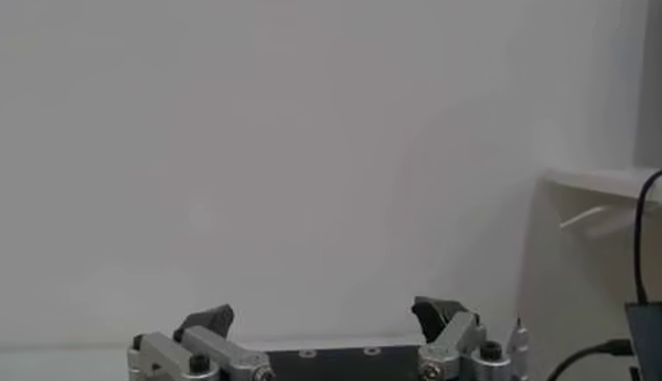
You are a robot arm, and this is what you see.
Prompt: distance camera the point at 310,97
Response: Its depth is about 564 millimetres.

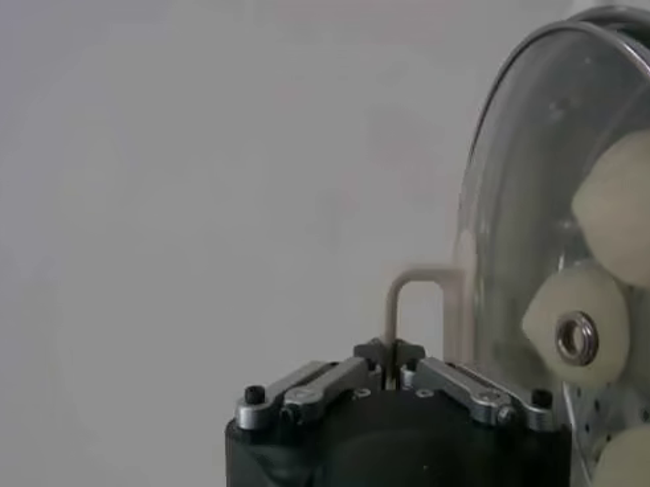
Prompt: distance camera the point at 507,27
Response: Its depth is about 604 millimetres.

